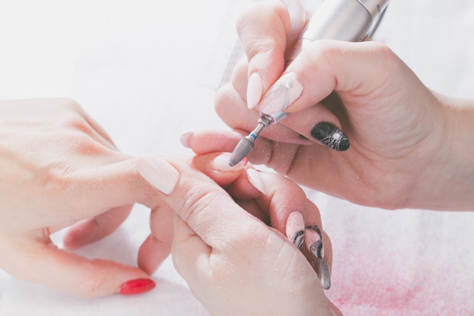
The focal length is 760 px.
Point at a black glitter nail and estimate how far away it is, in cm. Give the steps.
Location: (330, 136)
Endpoints: (313, 126), (348, 146)
Apparent size = √((348 − 313)² + (146 − 126)²) = 40 px
True size ≈ 1.9 cm
Depth = focal length × true size ÷ apparent size = 760 × 1.9 ÷ 40 = 36.1 cm
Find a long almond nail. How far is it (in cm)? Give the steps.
Location: (281, 94)
Endpoints: (262, 112), (297, 78)
Apparent size = √((297 − 262)² + (112 − 78)²) = 49 px
True size ≈ 2.1 cm
Depth = focal length × true size ÷ apparent size = 760 × 2.1 ÷ 49 = 32.6 cm
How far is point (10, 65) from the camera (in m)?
0.49
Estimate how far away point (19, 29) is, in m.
0.49
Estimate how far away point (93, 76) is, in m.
0.49
